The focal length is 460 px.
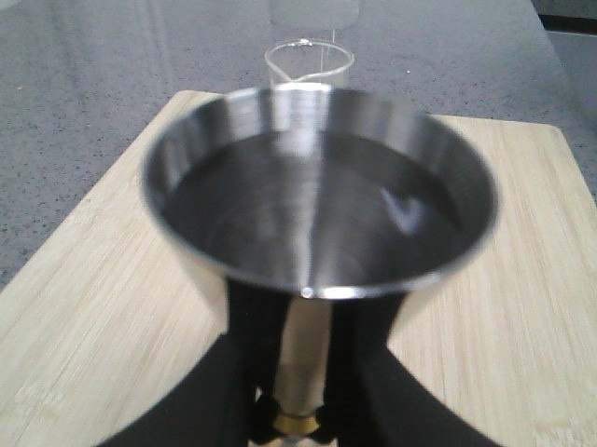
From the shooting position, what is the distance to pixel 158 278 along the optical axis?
8.33 inches

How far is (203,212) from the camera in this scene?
81mm

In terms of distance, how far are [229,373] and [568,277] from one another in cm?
19.9

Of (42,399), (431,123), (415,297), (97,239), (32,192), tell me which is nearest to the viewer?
(415,297)

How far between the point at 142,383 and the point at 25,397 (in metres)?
0.041

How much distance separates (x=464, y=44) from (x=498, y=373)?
400mm

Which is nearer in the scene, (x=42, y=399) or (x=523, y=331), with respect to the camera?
(x=42, y=399)

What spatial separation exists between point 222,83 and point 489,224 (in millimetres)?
370

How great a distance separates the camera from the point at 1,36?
483 millimetres

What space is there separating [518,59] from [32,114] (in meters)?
0.440

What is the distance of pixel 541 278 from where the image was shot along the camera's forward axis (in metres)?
0.213

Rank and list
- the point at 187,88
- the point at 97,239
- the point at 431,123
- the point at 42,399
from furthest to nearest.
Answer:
the point at 187,88
the point at 97,239
the point at 42,399
the point at 431,123

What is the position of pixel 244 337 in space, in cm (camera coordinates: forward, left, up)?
(6.4, 0.7, -1.8)

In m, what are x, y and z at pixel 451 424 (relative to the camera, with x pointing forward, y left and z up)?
(0.063, -0.021, -0.030)

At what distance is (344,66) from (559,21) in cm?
60.2

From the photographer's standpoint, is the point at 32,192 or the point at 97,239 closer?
the point at 97,239

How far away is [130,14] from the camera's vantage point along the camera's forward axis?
54.0cm

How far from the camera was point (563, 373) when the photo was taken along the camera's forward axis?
17.6 centimetres

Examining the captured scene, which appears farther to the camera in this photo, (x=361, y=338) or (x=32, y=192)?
(x=32, y=192)

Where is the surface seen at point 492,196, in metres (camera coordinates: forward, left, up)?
(0.069, -0.029, 0.001)

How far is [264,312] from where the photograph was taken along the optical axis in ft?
0.180

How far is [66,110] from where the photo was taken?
366mm

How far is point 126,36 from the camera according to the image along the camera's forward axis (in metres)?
0.487
